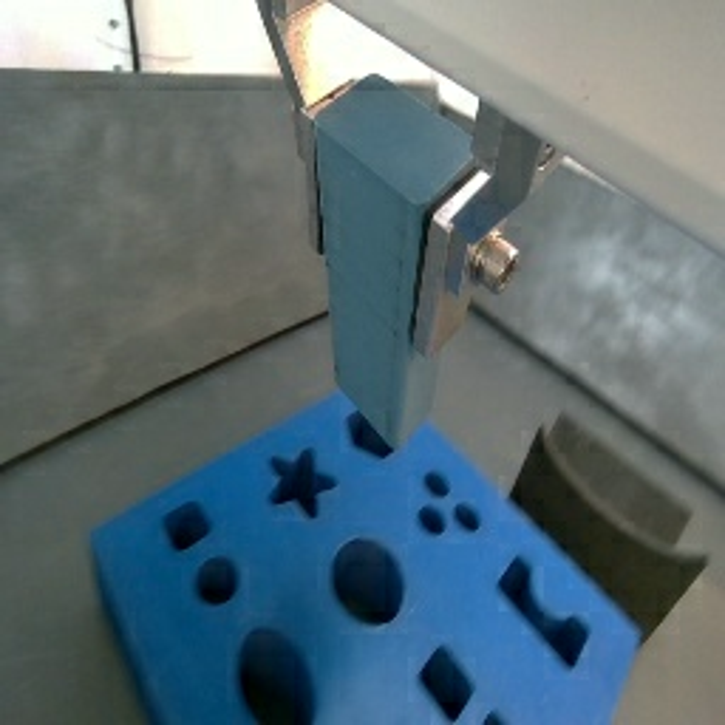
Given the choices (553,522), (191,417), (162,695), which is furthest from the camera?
(191,417)

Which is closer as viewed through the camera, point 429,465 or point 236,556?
point 236,556

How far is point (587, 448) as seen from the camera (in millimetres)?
413

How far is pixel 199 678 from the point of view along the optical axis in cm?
20.1

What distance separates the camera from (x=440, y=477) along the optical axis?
320 millimetres

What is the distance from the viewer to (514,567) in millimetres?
289

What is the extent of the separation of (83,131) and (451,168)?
35.7 centimetres

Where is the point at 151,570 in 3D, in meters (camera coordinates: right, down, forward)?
(-0.105, 0.080, 0.228)

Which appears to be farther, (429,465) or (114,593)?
(429,465)

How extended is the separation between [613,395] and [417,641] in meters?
0.397

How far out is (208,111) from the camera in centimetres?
43.3

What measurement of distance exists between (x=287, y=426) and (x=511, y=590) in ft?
0.569

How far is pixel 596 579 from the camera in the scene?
33.7cm

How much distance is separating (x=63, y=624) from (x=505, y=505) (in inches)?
11.12

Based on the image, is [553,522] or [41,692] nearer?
[41,692]

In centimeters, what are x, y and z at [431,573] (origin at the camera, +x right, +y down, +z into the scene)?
(4.7, 9.3, 26.4)

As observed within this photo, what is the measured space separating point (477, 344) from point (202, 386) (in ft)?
1.087

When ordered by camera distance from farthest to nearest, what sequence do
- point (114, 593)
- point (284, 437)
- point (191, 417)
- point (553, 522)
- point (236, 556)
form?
point (191, 417), point (553, 522), point (284, 437), point (236, 556), point (114, 593)

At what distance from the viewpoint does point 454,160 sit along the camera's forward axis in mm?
117

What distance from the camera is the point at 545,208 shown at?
602 millimetres

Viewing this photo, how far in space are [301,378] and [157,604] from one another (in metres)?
0.239

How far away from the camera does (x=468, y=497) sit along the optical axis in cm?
31.0

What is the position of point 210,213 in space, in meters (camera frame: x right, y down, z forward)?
(-0.137, -0.109, 0.425)
